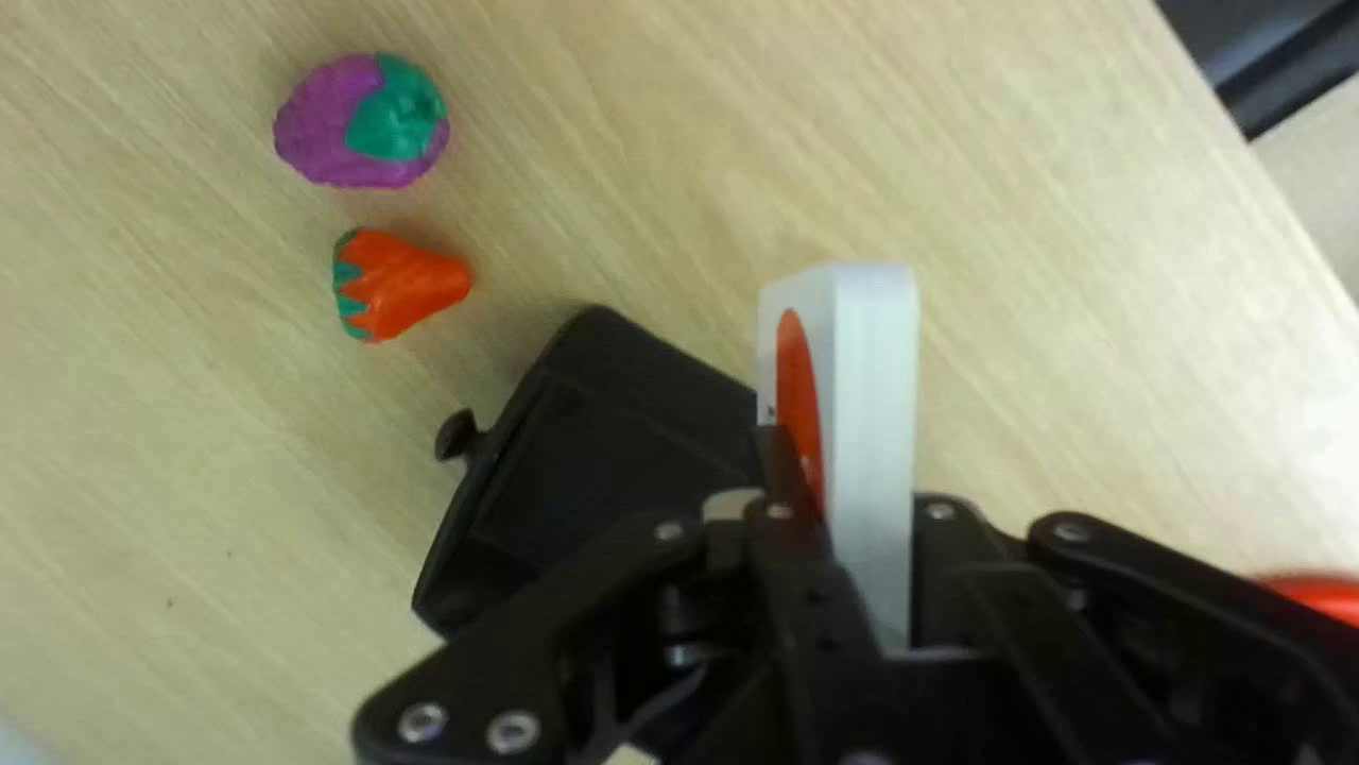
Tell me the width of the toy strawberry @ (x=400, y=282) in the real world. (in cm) 4 cm
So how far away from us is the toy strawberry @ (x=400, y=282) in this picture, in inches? 12 in
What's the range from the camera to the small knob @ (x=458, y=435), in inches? 13 in
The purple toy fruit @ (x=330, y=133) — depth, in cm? 26 cm
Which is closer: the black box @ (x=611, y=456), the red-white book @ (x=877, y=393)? the red-white book
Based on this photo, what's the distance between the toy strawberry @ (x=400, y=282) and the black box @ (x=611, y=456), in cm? 11 cm
